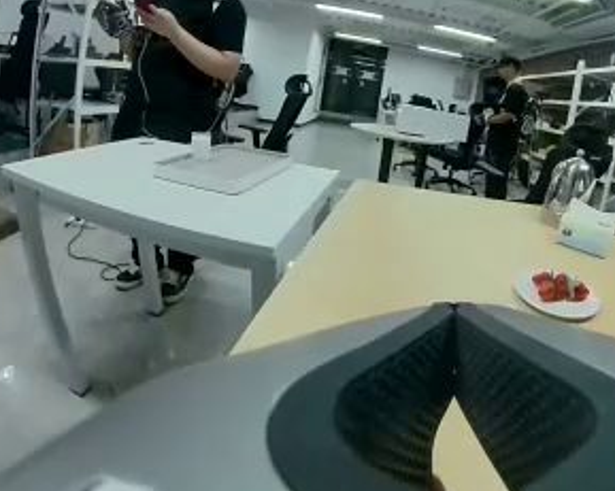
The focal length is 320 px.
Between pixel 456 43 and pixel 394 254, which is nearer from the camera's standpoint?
pixel 394 254

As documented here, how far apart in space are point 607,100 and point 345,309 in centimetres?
425.0

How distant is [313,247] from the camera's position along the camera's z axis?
61.9 centimetres

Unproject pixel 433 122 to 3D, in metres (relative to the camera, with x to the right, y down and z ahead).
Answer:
(1.019, -1.036, 2.444)

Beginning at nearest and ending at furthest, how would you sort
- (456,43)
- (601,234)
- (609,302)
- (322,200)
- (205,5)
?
(609,302)
(601,234)
(322,200)
(205,5)
(456,43)

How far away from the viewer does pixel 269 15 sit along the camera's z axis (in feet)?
15.782

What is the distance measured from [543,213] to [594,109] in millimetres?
3661

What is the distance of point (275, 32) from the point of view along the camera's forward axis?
15.942ft

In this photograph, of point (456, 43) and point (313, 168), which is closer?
point (313, 168)

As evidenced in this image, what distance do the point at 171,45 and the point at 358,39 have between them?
14.613 feet

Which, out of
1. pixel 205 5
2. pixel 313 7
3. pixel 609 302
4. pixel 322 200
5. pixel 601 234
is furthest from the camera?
pixel 313 7

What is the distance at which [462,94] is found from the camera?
448.9 centimetres

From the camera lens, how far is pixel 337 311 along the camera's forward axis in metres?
0.458

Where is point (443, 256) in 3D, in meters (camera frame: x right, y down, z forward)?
(0.258, 0.030, 0.600)

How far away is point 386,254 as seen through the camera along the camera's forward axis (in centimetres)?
60.8

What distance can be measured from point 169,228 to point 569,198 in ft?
3.157

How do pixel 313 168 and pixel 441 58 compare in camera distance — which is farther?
pixel 441 58

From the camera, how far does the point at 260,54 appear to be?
16.573 ft

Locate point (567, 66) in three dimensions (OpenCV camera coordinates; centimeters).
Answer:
(379.9, -263.9, 322.4)

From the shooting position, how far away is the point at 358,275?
539 mm

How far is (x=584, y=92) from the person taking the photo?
280.2 cm

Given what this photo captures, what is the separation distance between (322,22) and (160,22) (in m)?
4.642

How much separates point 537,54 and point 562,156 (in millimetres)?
4295
